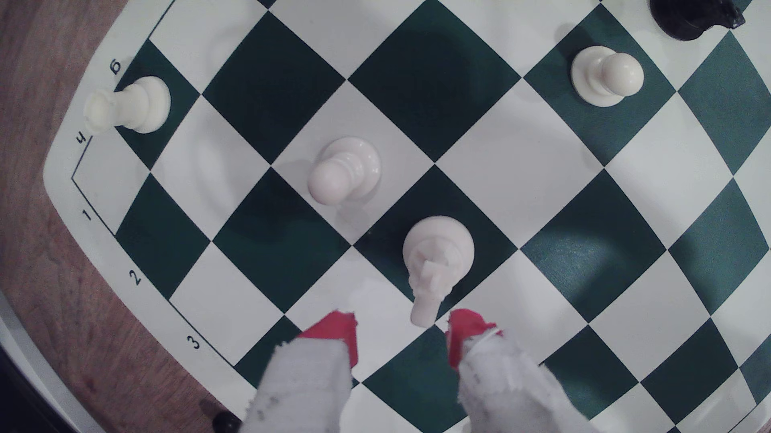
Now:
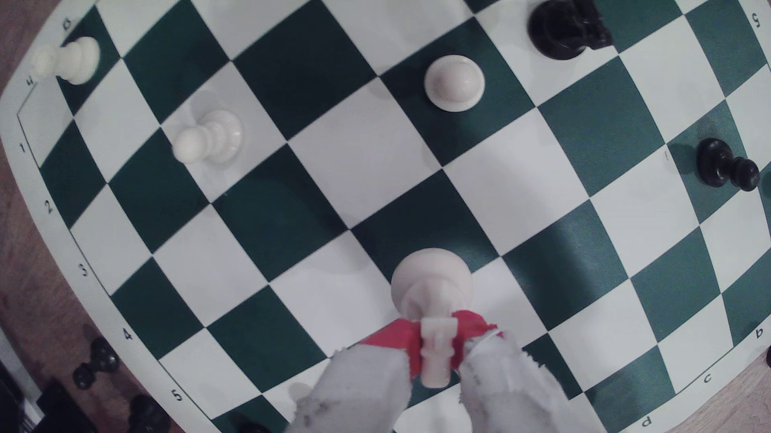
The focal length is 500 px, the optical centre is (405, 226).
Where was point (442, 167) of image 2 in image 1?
[604, 167]
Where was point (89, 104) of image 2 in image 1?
[168, 153]
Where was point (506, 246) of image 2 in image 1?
[670, 238]
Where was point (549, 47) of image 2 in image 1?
[675, 29]
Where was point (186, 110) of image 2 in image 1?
[301, 143]
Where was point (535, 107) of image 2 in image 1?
[676, 92]
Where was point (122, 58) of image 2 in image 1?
[201, 94]
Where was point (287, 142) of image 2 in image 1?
[435, 163]
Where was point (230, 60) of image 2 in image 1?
[346, 79]
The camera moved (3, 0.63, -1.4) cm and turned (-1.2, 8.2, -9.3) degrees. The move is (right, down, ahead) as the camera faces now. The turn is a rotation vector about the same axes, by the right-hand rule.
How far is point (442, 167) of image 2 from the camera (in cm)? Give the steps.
Match in image 1: (604, 167)
Lens distortion: too large to triangulate
Estimated depth ≈ 16.1 cm
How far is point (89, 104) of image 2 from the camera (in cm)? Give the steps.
Match in image 1: (168, 153)
Lens distortion: too large to triangulate
Estimated depth ≈ 15.9 cm
